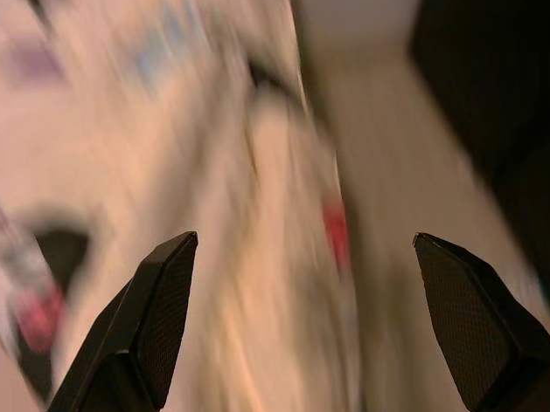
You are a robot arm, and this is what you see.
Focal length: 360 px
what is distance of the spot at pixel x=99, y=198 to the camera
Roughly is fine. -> 331 mm, roughly.
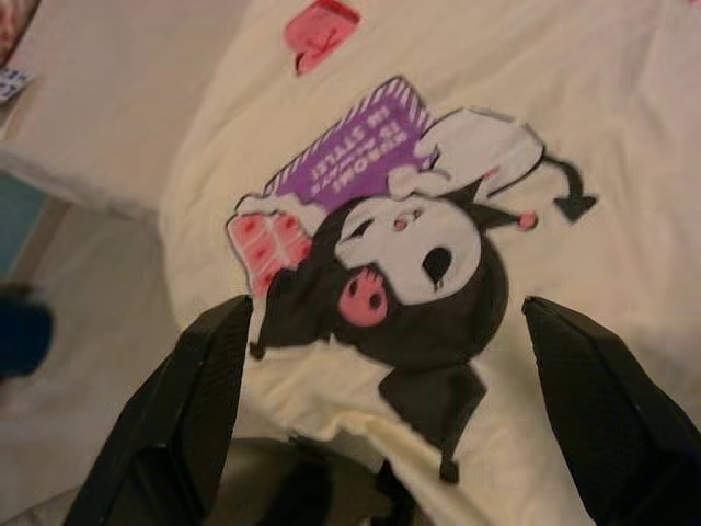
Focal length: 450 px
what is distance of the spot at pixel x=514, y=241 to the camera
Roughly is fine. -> 222 mm, roughly.
